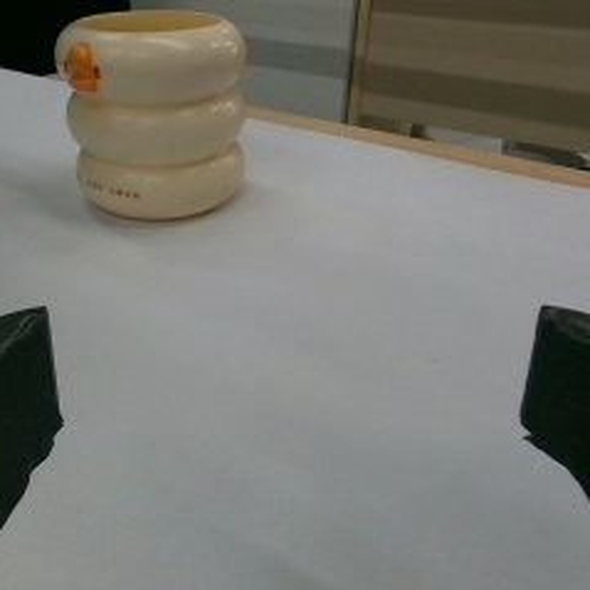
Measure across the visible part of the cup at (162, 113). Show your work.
Real size ~ 9.7 cm
Edge pixels: (67, 117), (244, 111)
Apparent size = sqrt((244 - 67)**2 + (117 - 111)**2) = 177 px
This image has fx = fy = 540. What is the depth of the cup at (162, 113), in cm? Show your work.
Distance from the camera = focal length * real size / apparent size = 540 * 9.7 / 177 = 29.6 cm
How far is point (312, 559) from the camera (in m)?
0.146
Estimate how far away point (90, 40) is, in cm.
25.7
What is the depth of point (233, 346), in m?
0.219
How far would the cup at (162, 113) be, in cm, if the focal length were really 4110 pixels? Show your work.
Distance from the camera = focal length * real size / apparent size = 4110 * 9.7 / 177 = 225.2 cm
